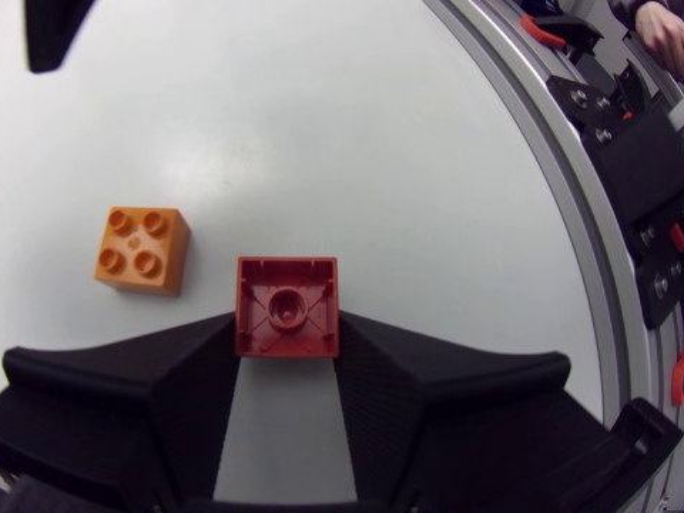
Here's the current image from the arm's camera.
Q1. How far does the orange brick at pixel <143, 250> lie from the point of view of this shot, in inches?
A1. 3.9

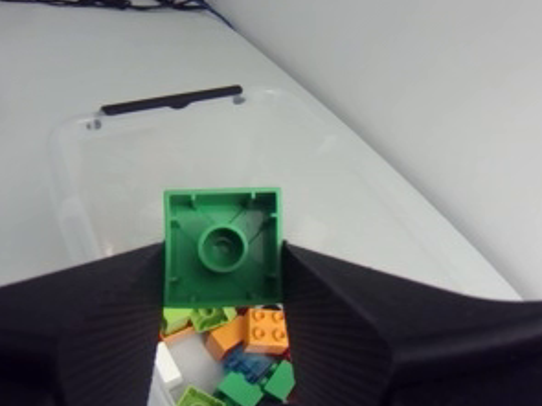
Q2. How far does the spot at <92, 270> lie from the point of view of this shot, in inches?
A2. 2.9

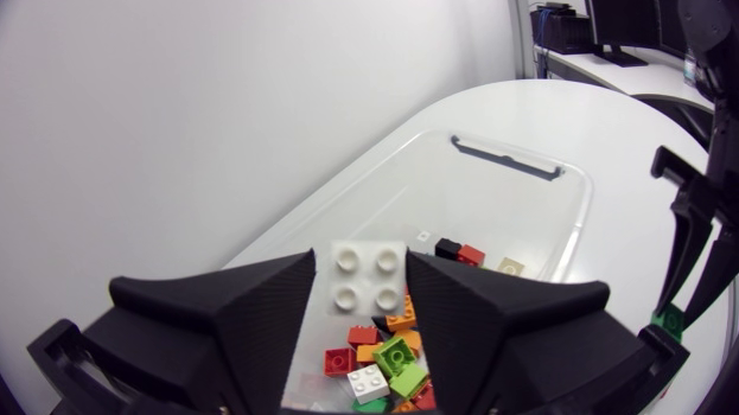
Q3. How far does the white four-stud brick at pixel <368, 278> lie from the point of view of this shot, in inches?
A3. 4.1

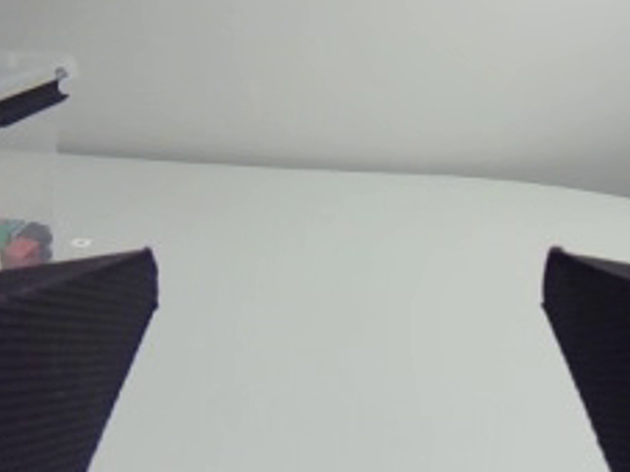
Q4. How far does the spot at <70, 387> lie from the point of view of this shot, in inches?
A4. 3.5

